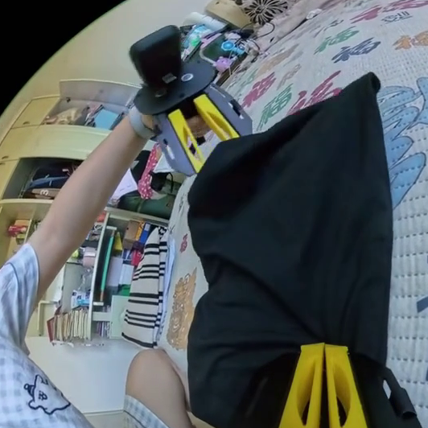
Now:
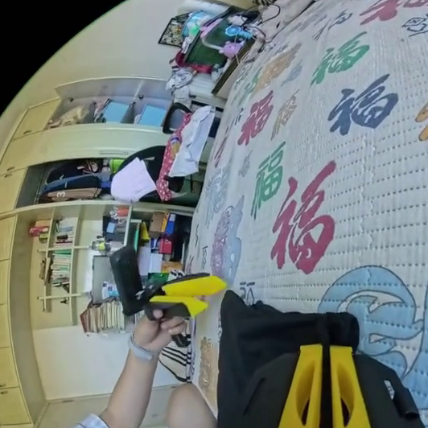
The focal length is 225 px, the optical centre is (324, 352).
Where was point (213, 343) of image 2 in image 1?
[192, 275]
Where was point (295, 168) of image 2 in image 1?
[305, 88]
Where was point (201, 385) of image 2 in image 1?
[171, 339]
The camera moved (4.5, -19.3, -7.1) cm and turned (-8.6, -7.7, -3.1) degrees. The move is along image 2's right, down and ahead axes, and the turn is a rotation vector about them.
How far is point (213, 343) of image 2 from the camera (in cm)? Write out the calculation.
Match in image 1: (192, 275)
Lens distortion: too large to triangulate
Estimated depth ~ 43.7 cm
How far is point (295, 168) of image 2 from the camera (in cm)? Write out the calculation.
Match in image 1: (305, 88)
Lens distortion: too large to triangulate
Estimated depth ~ 19.2 cm
